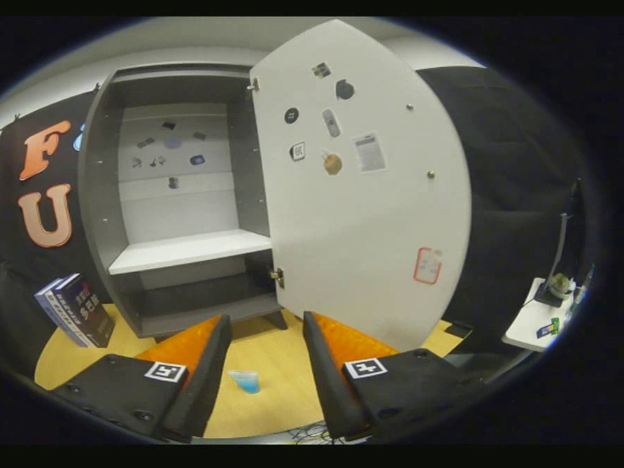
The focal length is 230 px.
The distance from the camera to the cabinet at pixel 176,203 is 650mm.
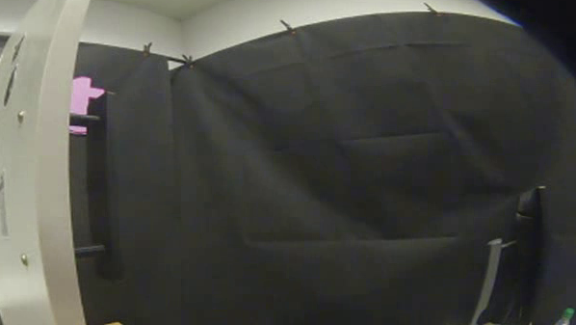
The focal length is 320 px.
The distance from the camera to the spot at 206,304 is 1097mm.
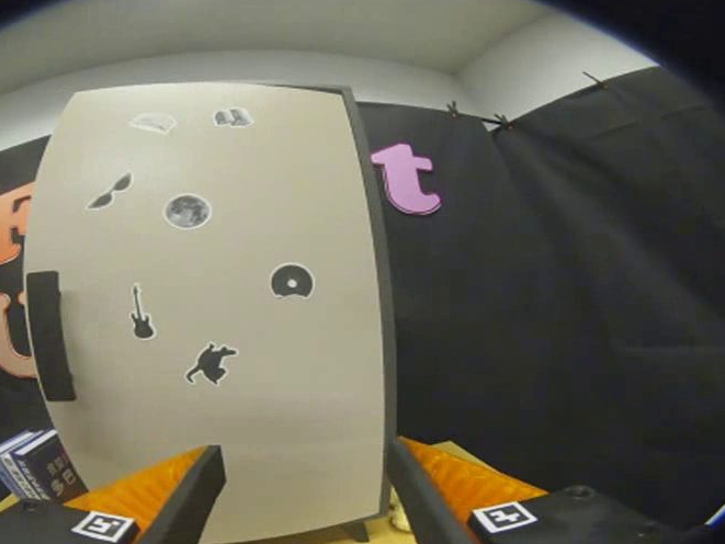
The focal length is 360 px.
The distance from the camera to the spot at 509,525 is 64mm.
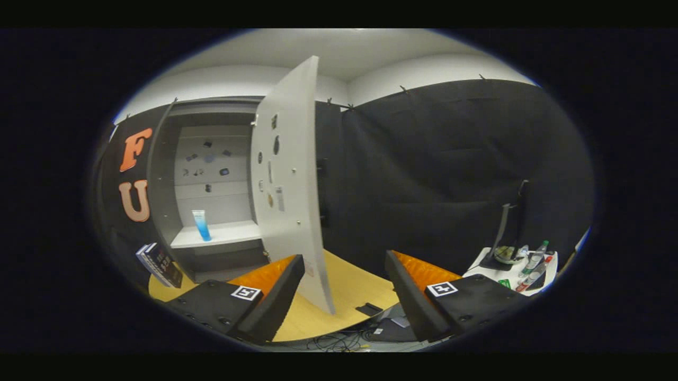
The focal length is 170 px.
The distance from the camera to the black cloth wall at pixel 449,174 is 908mm.
